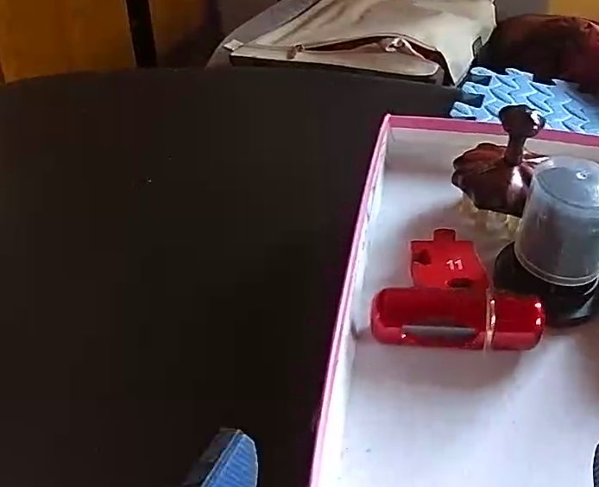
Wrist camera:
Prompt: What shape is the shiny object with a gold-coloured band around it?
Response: It is a cylinder with rounded ends.

Prompt: The spot at x=306, y=5 vs the red cylinder at x=457, y=319: how much deeper into the scene is the first? Tell me briefly.
Response: About 584 millimetres further away.

Prompt: Of the pink-rimmed white tray at x=341, y=345 and the spot at x=285, y=165, which sits deeper in the scene? Tell me briefly.
Response: That's the spot at x=285, y=165.

Prompt: Estimate the distance from the camera to the bag at x=358, y=34. Tell me briefly.
Response: Roughly 593 millimetres.

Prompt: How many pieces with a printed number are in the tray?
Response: Just one.

Prompt: what is distance of the grey capped container at x=570, y=224 to the camera
Tell me briefly.
Response: Roughly 196 millimetres.

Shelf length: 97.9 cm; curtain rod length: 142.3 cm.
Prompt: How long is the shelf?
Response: The shelf is 97.9 cm long.

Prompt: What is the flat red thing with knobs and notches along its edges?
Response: It looks like a puzzle piece.

